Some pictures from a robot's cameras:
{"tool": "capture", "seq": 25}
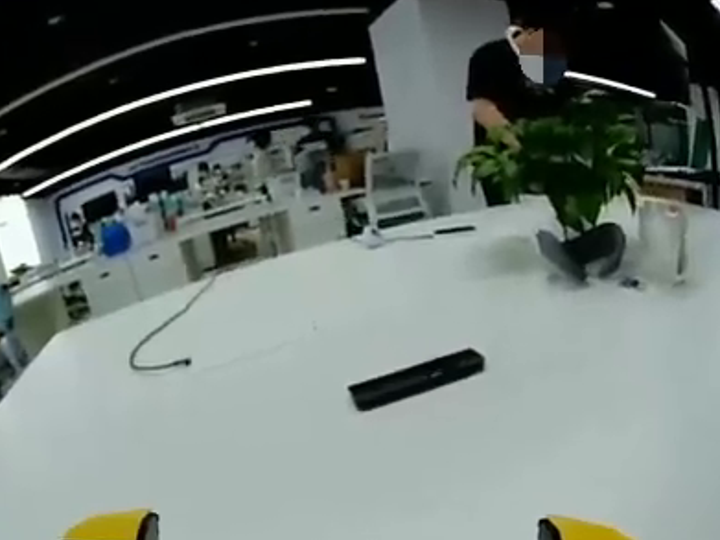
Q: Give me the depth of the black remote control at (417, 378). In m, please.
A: 0.40 m.
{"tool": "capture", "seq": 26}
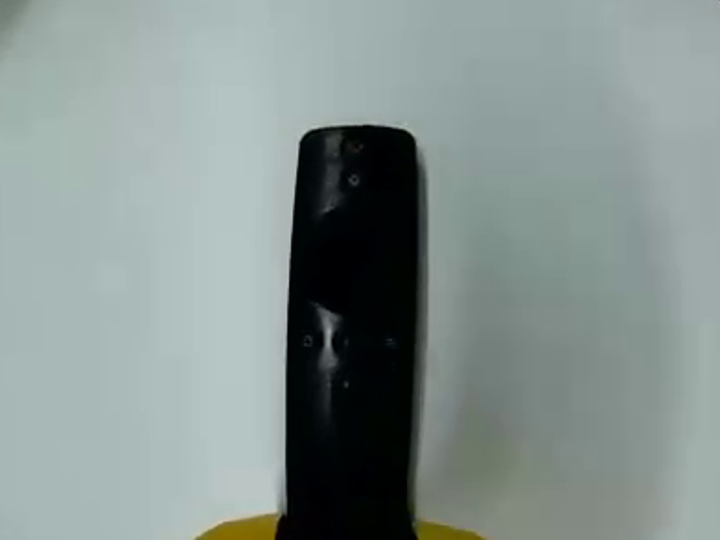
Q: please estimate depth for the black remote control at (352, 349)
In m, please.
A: 0.10 m.
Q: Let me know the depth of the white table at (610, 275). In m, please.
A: 0.12 m.
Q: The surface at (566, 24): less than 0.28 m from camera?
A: Yes.
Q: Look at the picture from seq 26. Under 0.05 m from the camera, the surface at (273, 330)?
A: No.
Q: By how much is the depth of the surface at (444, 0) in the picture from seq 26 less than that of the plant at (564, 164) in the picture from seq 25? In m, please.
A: 0.46 m.
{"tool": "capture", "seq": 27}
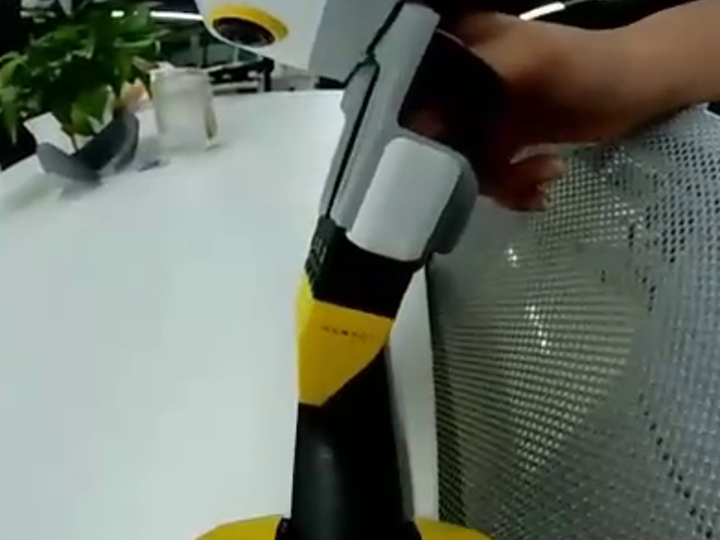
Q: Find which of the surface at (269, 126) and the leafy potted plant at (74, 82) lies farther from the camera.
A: The surface at (269, 126).
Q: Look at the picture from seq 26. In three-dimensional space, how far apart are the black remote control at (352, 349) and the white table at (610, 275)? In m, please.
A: 0.10 m.
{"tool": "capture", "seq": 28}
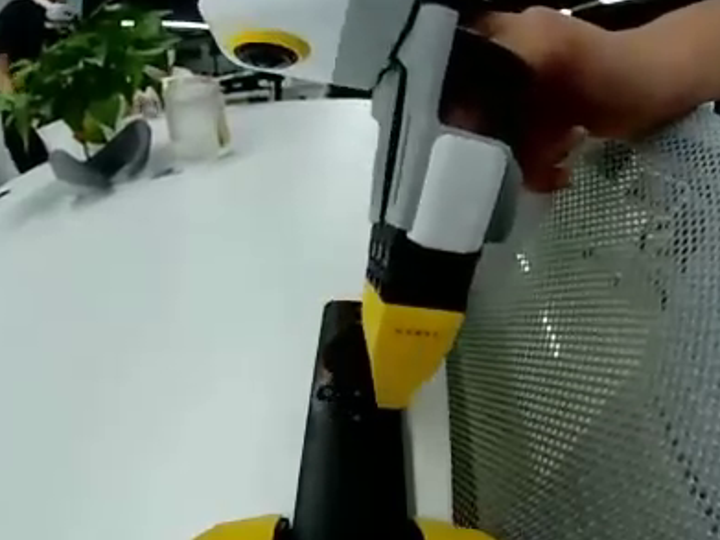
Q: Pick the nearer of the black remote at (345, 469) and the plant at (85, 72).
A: The black remote.
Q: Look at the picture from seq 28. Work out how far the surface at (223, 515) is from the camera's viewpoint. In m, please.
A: 0.11 m.
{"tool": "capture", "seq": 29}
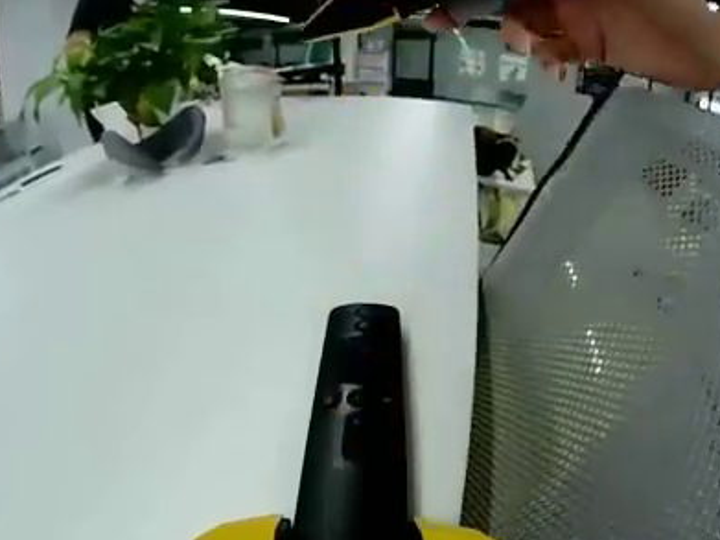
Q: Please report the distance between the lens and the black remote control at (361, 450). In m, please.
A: 0.12 m.
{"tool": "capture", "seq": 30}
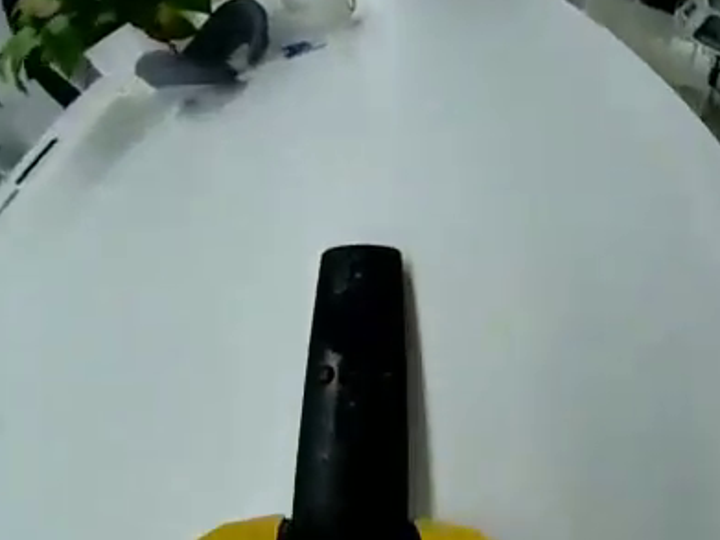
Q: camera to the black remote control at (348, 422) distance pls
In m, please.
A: 0.11 m.
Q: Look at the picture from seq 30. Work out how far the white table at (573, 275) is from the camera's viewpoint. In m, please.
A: 0.16 m.
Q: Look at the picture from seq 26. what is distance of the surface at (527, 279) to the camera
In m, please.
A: 0.12 m.
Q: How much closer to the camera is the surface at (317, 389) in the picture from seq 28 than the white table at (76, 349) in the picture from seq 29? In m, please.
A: 0.04 m.
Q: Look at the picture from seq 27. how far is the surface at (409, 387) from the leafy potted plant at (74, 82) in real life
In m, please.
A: 0.62 m.
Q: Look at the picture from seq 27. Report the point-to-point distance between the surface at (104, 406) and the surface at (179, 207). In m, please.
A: 0.25 m.
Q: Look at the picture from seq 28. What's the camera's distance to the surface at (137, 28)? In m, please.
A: 0.46 m.
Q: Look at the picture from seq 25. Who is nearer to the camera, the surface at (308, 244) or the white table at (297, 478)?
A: The white table at (297, 478).
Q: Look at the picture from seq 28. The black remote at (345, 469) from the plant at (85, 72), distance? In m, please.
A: 0.63 m.
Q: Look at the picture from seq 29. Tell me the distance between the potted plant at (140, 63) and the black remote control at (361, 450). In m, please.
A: 0.63 m.
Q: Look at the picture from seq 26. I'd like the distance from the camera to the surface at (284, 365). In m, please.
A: 0.12 m.
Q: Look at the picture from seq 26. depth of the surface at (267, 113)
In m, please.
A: 0.13 m.
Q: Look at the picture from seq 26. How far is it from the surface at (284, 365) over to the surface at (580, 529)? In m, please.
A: 0.13 m.
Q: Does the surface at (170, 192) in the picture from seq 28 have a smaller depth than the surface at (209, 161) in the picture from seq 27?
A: Yes.
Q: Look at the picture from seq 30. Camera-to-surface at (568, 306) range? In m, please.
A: 0.15 m.
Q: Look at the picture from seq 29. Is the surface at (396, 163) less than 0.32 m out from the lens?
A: No.
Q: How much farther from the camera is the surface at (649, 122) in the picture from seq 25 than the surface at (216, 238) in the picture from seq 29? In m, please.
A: 3.17 m.
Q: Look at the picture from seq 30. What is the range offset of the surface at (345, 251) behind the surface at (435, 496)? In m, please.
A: 0.04 m.
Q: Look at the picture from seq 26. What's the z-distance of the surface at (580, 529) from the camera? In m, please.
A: 0.11 m.
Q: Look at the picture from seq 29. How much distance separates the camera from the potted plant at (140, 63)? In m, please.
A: 0.48 m.
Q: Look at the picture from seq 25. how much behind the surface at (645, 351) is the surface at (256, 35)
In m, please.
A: 3.37 m.
